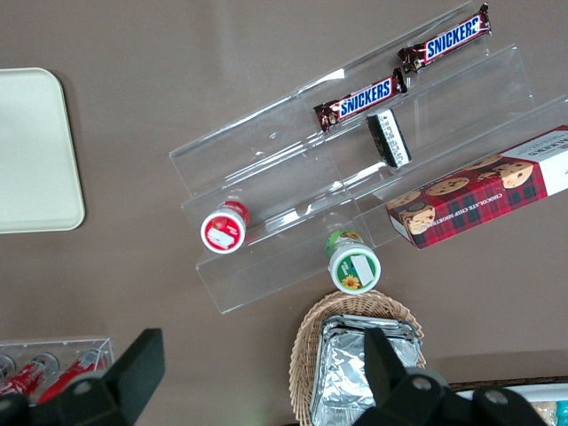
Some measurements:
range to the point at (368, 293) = 591 millimeters
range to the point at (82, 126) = 553 millimeters
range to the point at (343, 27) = 521 millimeters
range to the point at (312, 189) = 574 millimeters
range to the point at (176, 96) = 541 millimeters
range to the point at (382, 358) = 115 millimeters
